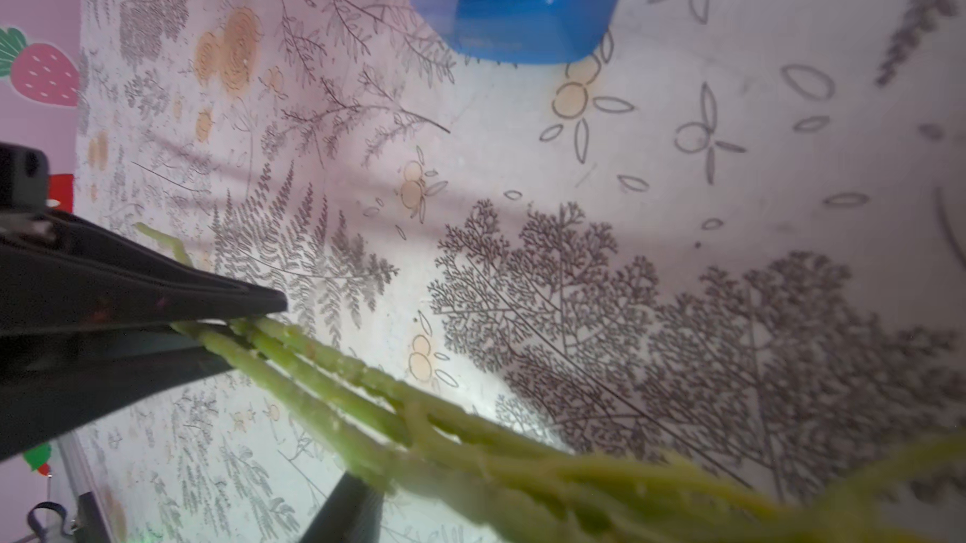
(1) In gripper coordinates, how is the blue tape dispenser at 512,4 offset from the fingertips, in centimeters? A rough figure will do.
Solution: right by 1 centimetre, up by 10 centimetres, forward by 4 centimetres
